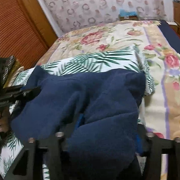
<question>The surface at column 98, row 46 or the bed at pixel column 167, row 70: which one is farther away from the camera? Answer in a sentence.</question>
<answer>For the surface at column 98, row 46 versus the bed at pixel column 167, row 70, the deeper object is the surface at column 98, row 46.</answer>
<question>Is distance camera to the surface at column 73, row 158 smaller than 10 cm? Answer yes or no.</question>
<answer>Yes.</answer>
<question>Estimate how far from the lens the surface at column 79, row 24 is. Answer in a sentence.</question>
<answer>In camera coordinates, the surface at column 79, row 24 has a depth of 173.7 cm.</answer>
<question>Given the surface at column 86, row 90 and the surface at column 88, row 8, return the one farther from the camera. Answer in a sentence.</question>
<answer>Depth comparison of the surface at column 86, row 90 and the surface at column 88, row 8: the farther is the surface at column 88, row 8.</answer>
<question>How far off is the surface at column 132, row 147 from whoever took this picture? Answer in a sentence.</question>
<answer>The surface at column 132, row 147 sits 6.7 cm from the camera.</answer>
